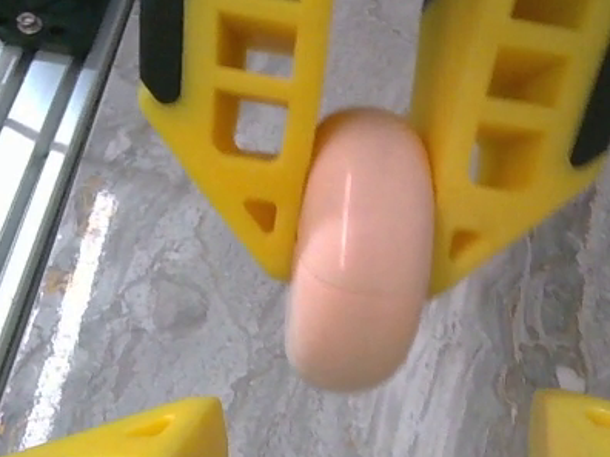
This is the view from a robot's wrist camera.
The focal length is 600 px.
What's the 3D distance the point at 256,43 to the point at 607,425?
Approx. 73 millimeters.
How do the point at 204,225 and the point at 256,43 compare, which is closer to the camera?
The point at 256,43.
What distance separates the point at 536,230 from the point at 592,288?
Approx. 48 millimeters.
